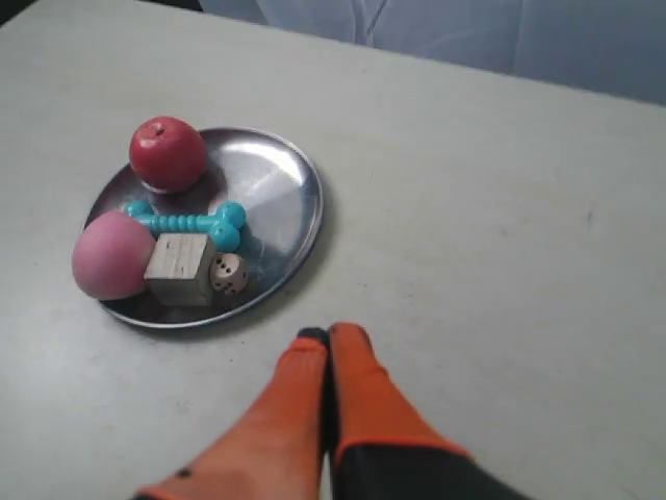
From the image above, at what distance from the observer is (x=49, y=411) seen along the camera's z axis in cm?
45.3

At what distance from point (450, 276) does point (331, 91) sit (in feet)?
1.03

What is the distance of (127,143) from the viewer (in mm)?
665

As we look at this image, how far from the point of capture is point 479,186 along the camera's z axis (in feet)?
1.79

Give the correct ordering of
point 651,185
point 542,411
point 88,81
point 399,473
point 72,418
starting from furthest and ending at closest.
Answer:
1. point 88,81
2. point 651,185
3. point 72,418
4. point 542,411
5. point 399,473

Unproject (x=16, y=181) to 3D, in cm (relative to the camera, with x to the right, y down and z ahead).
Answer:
(-39.3, -5.9, 64.6)

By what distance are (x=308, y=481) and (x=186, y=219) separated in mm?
494

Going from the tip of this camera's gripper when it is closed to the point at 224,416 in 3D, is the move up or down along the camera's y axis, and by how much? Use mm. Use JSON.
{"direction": "down", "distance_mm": 124}

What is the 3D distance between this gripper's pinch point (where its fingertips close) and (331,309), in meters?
0.36

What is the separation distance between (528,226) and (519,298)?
8.3cm

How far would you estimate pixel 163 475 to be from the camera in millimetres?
408

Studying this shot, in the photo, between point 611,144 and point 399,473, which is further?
point 611,144

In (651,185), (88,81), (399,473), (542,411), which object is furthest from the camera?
(88,81)

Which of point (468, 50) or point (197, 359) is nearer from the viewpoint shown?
point (197, 359)

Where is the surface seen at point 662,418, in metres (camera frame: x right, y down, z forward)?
(0.248, 0.142, 0.388)

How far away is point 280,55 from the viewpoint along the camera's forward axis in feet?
2.42

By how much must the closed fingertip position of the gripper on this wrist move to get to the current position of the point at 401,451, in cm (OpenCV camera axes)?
(1.0, -0.2, -5.0)

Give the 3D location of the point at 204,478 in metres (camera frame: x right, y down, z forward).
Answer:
(-0.015, 0.030, 0.062)

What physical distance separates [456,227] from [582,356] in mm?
162

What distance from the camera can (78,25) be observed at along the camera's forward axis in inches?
34.12

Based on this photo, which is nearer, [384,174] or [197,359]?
[197,359]

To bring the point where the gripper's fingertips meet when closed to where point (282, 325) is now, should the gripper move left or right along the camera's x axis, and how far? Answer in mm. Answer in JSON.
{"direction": "left", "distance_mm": 45}

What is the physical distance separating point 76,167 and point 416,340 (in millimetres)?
476

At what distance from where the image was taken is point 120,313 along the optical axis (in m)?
0.49

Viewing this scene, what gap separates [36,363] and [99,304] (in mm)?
73

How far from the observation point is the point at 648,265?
46.5cm

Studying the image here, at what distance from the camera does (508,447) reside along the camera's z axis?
1.277 ft
